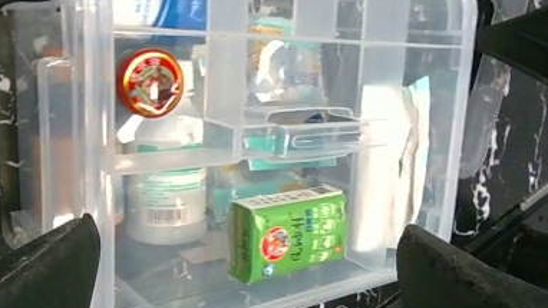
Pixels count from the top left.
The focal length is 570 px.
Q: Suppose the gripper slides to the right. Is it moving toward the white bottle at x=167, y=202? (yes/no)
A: No.
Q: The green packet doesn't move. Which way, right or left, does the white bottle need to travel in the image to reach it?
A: right
